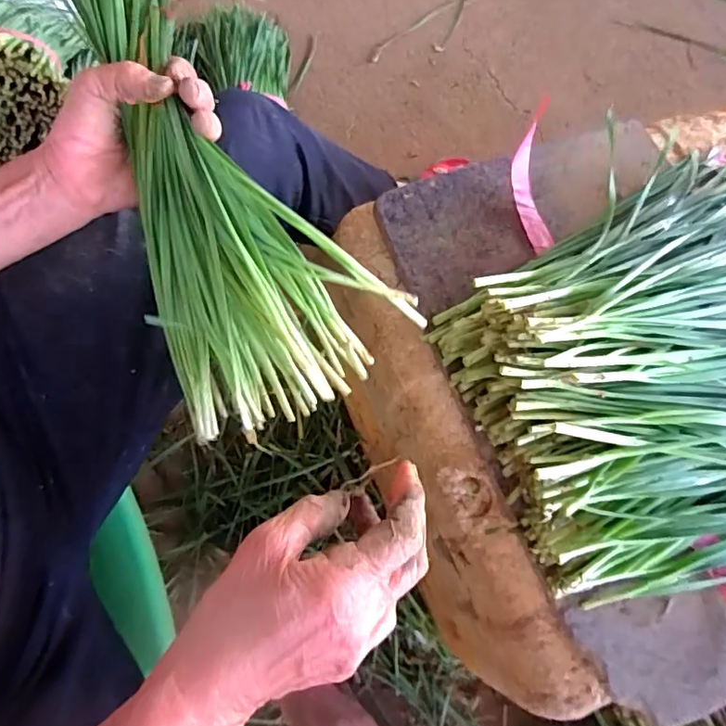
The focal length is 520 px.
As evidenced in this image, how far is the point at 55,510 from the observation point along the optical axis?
0.349 metres

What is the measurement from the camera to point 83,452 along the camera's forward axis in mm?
368

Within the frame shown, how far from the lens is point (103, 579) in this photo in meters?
0.411

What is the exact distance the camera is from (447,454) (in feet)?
1.420

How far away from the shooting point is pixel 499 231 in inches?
18.14

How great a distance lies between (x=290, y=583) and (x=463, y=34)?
1093 millimetres

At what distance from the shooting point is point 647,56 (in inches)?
40.46

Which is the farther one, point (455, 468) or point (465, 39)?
point (465, 39)

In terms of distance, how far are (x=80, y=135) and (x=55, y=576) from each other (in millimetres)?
281

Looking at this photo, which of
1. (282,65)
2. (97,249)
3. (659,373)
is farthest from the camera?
(282,65)

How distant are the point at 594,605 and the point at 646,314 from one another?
0.198 m

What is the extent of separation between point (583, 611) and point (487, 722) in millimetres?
333

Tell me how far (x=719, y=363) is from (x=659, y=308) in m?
0.053

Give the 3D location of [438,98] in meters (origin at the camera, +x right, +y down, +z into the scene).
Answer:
(0.140, -0.505, 0.937)

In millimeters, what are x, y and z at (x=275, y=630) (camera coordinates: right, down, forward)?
(-41, 118, 250)

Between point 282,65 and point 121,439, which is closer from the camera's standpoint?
point 121,439

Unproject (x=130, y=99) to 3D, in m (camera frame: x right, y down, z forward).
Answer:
(-0.146, -0.165, 0.296)

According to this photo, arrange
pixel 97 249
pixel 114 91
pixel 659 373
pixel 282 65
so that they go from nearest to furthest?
pixel 114 91
pixel 659 373
pixel 97 249
pixel 282 65

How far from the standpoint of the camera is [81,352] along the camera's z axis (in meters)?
0.375

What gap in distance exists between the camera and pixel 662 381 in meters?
0.347

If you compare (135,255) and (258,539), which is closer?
(258,539)

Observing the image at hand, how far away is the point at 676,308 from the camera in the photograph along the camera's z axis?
0.352 meters

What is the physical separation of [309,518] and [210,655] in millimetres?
73
